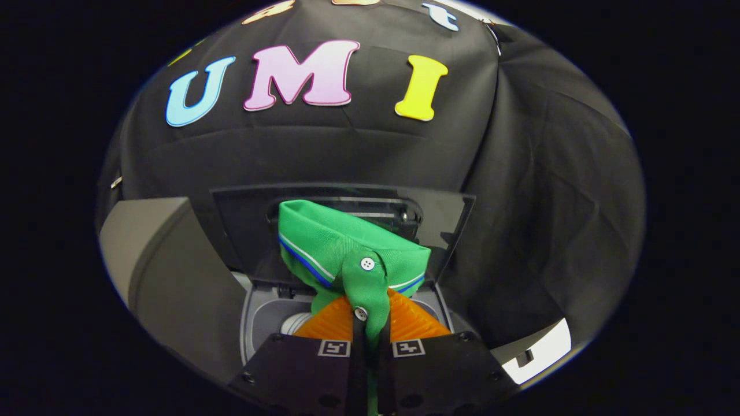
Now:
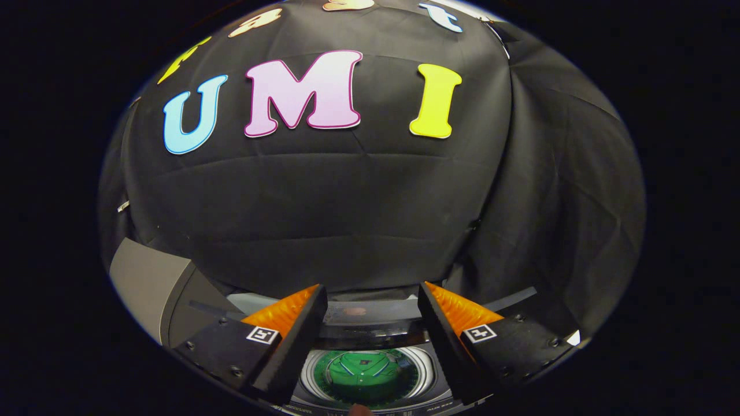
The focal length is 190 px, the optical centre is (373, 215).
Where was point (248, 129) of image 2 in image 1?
[248, 103]
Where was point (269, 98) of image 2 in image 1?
[271, 77]
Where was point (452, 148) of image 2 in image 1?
[434, 130]
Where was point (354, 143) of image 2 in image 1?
[344, 118]
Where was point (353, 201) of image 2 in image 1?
[338, 173]
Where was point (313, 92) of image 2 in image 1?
[311, 74]
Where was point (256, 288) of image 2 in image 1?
[239, 265]
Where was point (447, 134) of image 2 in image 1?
[430, 117]
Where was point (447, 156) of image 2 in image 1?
[428, 136]
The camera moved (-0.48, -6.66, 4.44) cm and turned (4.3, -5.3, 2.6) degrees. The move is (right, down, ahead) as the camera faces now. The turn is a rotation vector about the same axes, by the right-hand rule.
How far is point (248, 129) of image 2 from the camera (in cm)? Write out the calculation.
Same point in image 1: (248, 103)
Lens distortion: too large to triangulate
Estimated depth ≈ 43.0 cm
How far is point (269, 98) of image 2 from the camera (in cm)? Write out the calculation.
Same point in image 1: (271, 77)
Lens distortion: too large to triangulate
Estimated depth ≈ 38.8 cm
